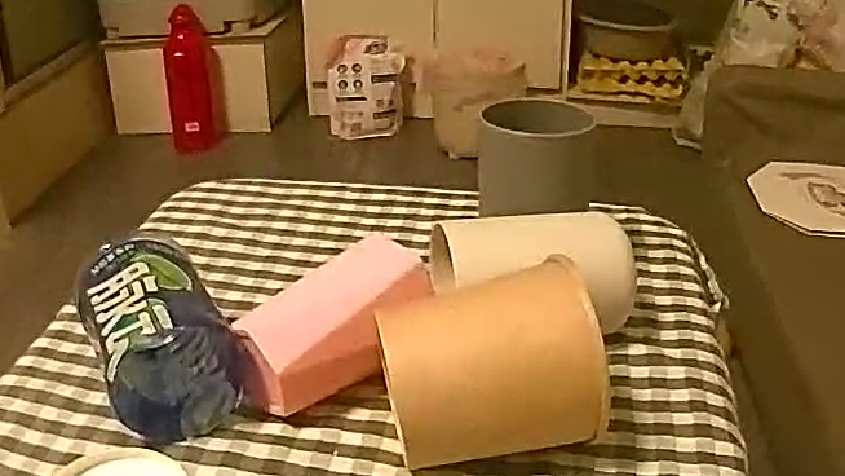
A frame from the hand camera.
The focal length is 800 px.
[request] After a 180-degree roll of the camera about its lens axis, is the blue bottle at 169,355 pictured to the right or left of the white cylinder at 470,250?
[reply] right
[request] When pixel columns are numbered from the left, which object has the smaller column index, the white cylinder at 470,250 or the blue bottle at 169,355?
[reply] the blue bottle
